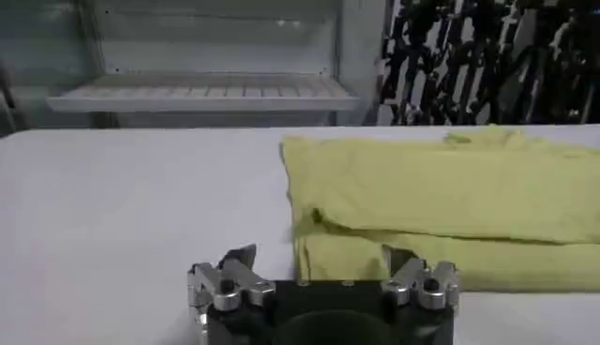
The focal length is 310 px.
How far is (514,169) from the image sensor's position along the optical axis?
40.7 cm

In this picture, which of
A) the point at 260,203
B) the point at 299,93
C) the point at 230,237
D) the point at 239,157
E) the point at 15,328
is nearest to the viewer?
the point at 15,328

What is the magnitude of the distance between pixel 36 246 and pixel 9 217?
0.213ft

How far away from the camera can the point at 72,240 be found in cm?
25.9

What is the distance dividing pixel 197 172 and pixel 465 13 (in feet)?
3.649

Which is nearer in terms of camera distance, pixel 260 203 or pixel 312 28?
pixel 260 203

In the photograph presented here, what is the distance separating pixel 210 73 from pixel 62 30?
464 millimetres

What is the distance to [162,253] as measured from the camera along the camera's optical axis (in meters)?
0.250

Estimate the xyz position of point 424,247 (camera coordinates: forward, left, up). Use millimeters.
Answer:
(265, -106, -61)

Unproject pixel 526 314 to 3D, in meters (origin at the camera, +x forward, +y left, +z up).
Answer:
(0.211, -0.155, -0.095)

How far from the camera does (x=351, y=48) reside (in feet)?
3.499

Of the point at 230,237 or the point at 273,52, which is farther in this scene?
the point at 273,52

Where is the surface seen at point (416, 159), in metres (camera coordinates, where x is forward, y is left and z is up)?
(0.423, -0.159, 0.023)

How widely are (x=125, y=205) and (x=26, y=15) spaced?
878mm

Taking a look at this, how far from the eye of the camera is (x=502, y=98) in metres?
1.382

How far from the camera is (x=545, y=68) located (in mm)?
1235

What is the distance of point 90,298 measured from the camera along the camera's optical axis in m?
0.208

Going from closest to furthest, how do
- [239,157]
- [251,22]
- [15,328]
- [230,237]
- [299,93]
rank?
[15,328]
[230,237]
[239,157]
[299,93]
[251,22]

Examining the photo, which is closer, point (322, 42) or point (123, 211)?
point (123, 211)

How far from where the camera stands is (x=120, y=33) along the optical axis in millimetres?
1117

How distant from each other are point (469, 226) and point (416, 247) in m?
0.069

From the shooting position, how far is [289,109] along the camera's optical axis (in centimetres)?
95.4

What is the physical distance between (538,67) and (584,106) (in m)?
0.281
